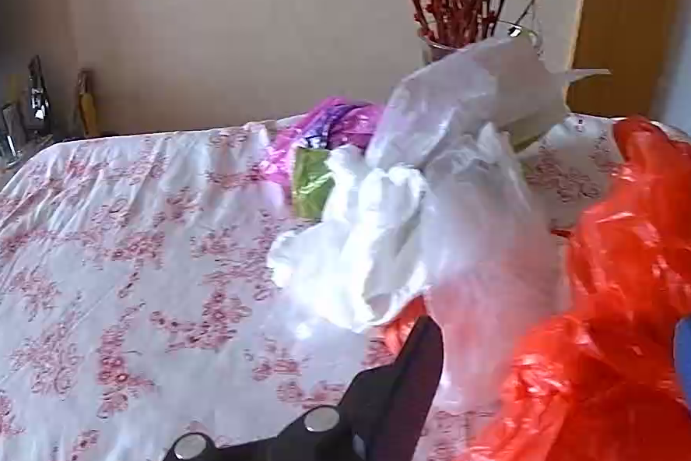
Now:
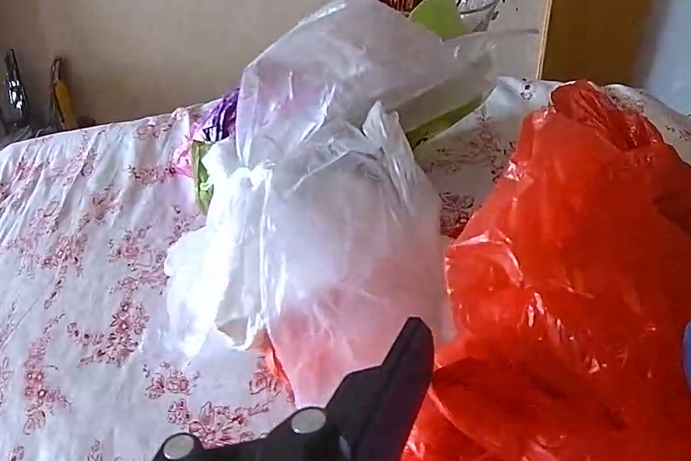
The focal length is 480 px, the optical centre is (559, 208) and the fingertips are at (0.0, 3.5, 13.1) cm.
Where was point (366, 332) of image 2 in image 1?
[503, 304]
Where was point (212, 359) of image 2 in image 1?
[324, 342]
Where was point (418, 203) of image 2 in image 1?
[532, 206]
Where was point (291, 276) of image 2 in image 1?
[447, 254]
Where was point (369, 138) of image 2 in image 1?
[487, 150]
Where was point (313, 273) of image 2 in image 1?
[461, 254]
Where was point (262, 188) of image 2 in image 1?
[407, 184]
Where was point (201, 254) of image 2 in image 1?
[335, 241]
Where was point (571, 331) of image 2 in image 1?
[687, 286]
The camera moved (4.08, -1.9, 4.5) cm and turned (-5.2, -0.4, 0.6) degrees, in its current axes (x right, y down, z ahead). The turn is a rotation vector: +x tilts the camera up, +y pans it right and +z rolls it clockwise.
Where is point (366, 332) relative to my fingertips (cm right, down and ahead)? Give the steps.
Match in image 1: (503, 304)
Lens distortion: too large to triangulate
Estimated depth ≈ 13.7 cm
Right of the camera ≈ -6.0 cm
Down from the camera ≈ 3.8 cm
Offset = (right, down, depth) − fingertips = (-6.0, 3.8, 13.7) − (0.0, 3.5, 13.1) = (-6.0, 0.3, 0.6) cm
Is that point where the fingertips would close? no
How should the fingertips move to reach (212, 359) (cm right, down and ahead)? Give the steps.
Match in image 1: (324, 342)
Lens distortion: too large to triangulate
Estimated depth ≈ 16.1 cm
Right of the camera ≈ -15.1 cm
Down from the camera ≈ 6.6 cm
Offset = (right, down, depth) − fingertips = (-15.1, 6.6, 16.1) − (0.0, 3.5, 13.1) = (-15.1, 3.1, 3.0) cm
Is that point where the fingertips would close? no
